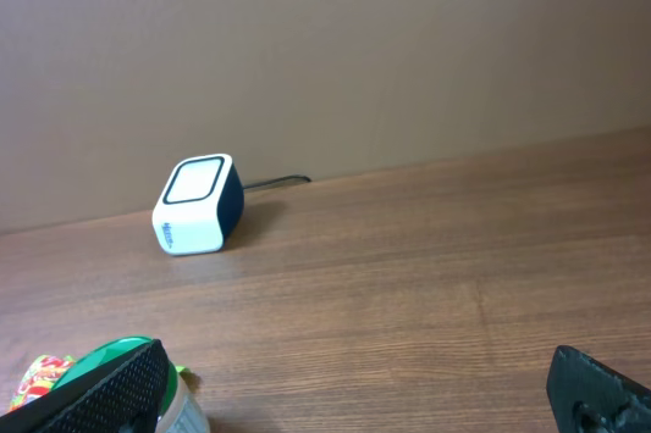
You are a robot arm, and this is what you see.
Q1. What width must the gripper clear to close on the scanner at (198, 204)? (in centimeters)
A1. Roughly 11.4 centimeters.

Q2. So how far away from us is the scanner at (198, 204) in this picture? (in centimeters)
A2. 48.3 centimeters or so.

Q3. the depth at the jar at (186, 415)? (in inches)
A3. Approximately 8.9 inches.

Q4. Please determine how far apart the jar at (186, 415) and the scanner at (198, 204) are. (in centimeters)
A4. Close to 30.3 centimeters.

